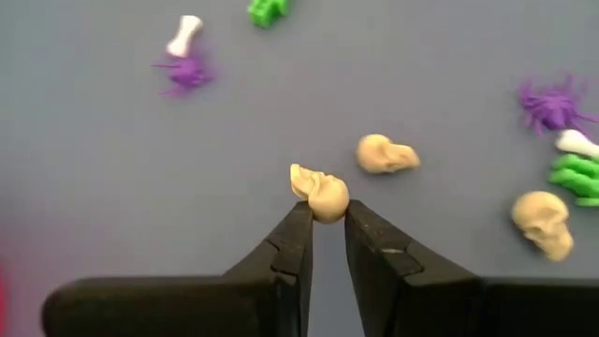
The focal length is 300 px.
Q: What is the range offset of point [42, 184] behind point [469, 127]? (in centimeters)
A: 2.0 cm
Q: Estimate how far from the lens point [483, 212] is.
A) 4.9 cm
B) 3.1 cm
C) 12.4 cm
D) 7.8 cm
A: C
Q: Which object lies further away from the lens, point [400, 317] or point [306, 26]?
A) point [306, 26]
B) point [400, 317]
A: A
Q: how far away is point [405, 103] from the camera in this shot
A) 22.7 cm
B) 14.3 cm
A: B
Q: From where this photo was taken, how far away is point [212, 208]?
A) 26.6 cm
B) 14.0 cm
A: B
Q: Can you estimate how far point [483, 212] is from point [405, 103]?
A) 5.8 cm
B) 9.2 cm
A: A
